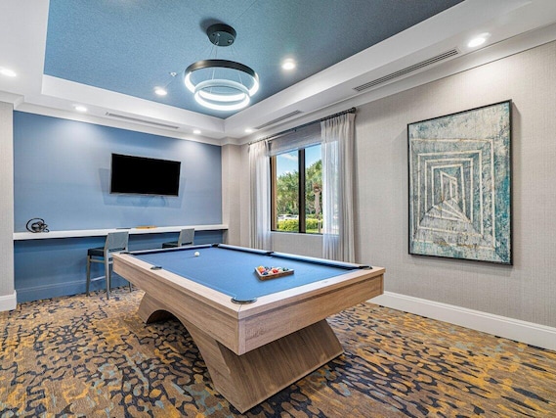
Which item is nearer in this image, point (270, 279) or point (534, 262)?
point (270, 279)

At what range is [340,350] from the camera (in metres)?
2.53

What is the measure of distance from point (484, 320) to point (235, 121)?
187 inches

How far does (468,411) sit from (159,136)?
5663 millimetres

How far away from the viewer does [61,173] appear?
4414mm

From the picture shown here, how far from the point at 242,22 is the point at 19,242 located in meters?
4.22

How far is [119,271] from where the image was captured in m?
3.11

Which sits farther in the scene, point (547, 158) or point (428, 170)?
point (428, 170)

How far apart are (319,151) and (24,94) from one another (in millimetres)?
4284

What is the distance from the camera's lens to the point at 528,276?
110 inches

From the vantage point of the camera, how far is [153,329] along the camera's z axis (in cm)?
308

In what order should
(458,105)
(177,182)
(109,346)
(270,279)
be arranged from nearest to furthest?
1. (270,279)
2. (109,346)
3. (458,105)
4. (177,182)

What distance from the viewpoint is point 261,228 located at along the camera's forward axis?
5656mm

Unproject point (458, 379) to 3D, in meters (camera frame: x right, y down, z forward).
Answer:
(1.34, 1.26, 2.17)

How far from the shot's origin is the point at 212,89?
3903 millimetres

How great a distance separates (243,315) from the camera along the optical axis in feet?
4.78

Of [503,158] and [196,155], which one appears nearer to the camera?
[503,158]

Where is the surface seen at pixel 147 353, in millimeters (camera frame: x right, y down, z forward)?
(-1157, 1277, 2553)

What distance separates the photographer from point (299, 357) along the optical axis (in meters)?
2.25

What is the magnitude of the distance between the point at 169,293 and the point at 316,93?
3.17 m

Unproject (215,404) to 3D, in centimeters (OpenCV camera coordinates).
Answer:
(-40, 126, 188)

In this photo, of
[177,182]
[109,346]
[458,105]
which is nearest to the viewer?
[109,346]

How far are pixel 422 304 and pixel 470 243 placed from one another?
92cm
